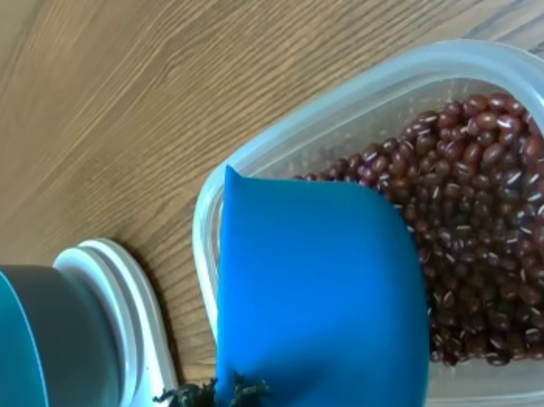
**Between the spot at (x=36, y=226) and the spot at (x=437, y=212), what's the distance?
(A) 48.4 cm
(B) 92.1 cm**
(A)

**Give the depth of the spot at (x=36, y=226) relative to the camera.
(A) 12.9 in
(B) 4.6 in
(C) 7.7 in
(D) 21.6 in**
(D)

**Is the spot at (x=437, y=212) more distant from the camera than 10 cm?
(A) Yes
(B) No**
(A)

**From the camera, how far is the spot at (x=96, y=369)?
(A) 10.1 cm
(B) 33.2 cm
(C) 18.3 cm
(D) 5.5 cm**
(B)

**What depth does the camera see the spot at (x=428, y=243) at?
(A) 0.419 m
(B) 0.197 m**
(B)

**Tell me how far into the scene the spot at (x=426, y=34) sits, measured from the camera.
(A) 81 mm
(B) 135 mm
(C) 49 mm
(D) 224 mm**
(D)

